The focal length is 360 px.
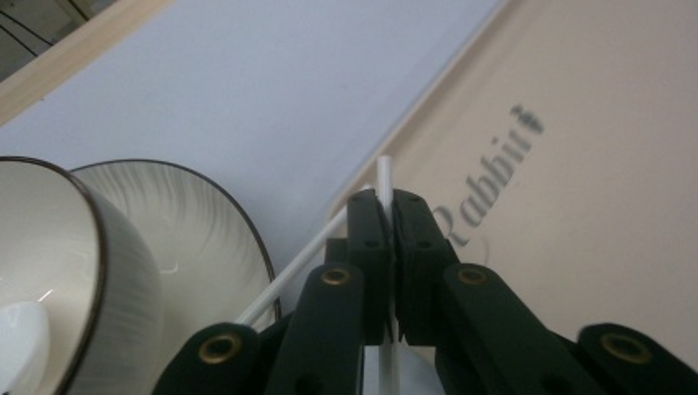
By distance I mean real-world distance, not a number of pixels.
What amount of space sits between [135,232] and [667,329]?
19.4 cm

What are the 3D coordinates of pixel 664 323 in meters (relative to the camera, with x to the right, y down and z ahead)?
(0.116, 0.047, 0.131)

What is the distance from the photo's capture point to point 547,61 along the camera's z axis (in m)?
0.195

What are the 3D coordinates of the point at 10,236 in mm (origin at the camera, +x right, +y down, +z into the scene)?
(-133, 15, 139)

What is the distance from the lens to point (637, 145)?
0.165 meters

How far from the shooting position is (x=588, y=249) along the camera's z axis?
0.481 feet

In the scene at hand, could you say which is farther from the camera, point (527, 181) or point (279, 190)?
point (279, 190)

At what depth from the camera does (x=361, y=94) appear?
208 mm

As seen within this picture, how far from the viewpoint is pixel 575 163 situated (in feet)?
0.542

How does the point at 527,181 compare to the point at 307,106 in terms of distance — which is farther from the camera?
the point at 307,106

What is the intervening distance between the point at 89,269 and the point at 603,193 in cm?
22.8

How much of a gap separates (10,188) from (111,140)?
0.103 m

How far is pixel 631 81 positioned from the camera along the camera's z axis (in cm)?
18.2

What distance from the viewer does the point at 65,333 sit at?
154mm

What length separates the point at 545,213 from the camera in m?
0.156

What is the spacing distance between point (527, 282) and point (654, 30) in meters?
0.167

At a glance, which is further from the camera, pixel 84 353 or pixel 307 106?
pixel 307 106

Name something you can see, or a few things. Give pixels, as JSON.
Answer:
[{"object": "thin white stick", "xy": [384, 176]}]
